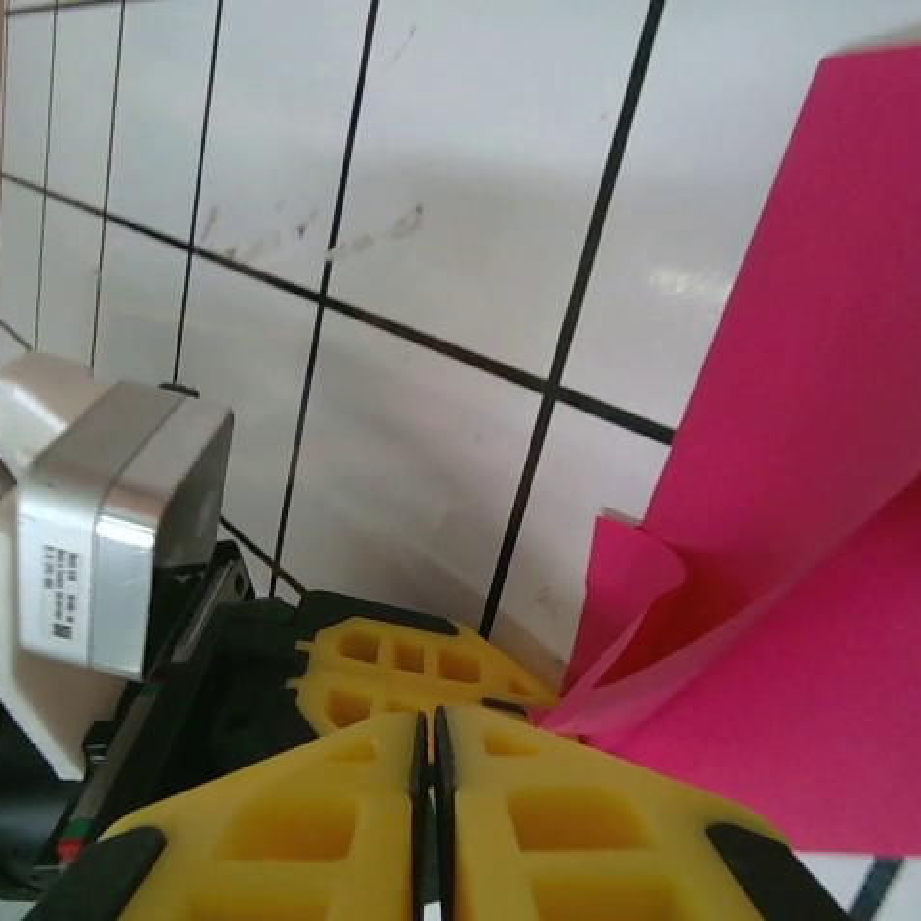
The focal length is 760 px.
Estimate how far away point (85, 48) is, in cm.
39.5
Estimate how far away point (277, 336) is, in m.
0.274
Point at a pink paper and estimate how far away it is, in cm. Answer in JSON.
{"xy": [873, 330], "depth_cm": 13.0}
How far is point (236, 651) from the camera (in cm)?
17.3
